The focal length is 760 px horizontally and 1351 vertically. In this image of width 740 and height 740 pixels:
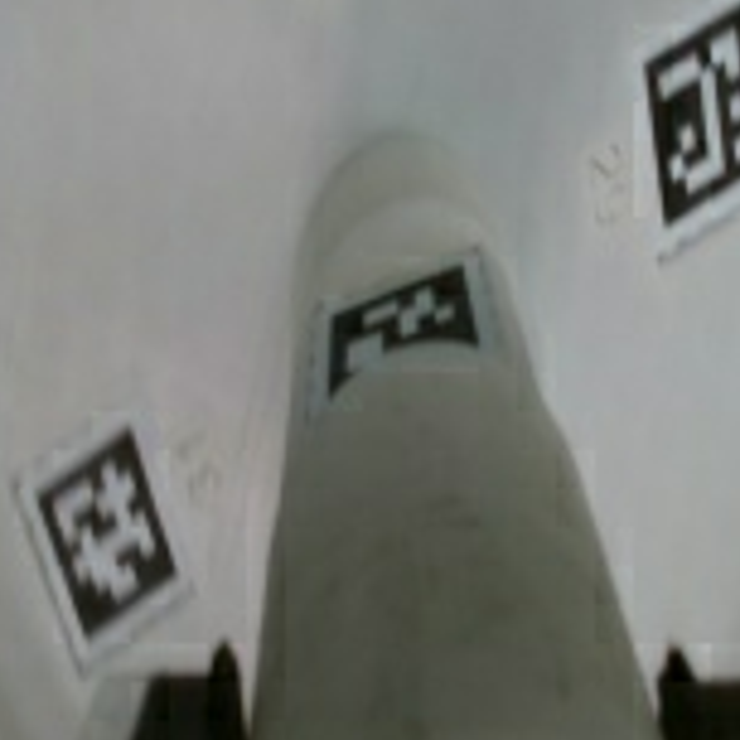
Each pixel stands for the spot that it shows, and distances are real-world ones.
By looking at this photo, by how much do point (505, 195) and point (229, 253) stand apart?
5.3 cm

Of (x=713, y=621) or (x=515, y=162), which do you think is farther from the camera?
(x=713, y=621)

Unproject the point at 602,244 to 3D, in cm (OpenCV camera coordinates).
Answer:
(4.6, -1.4, 15.0)

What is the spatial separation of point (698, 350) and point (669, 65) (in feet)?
0.114

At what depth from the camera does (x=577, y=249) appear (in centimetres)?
15.0

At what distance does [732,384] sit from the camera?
0.516 feet

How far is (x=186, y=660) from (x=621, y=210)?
103 mm

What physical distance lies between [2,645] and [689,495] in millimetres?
143

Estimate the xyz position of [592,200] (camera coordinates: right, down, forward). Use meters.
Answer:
(0.044, -0.019, 0.148)

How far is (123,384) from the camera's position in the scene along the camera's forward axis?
15.0 cm

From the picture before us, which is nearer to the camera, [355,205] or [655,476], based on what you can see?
[355,205]

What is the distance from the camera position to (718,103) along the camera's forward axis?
145mm

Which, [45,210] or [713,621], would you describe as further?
[713,621]

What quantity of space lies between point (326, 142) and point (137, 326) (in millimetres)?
41

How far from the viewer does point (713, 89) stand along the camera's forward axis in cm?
14.4

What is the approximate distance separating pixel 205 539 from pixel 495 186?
7.1cm

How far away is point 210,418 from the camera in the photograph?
0.499ft

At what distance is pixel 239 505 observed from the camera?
0.156m

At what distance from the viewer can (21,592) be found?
0.157 metres

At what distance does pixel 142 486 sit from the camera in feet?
0.506

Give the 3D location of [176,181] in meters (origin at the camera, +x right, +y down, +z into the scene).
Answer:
(-0.035, -0.020, 0.142)
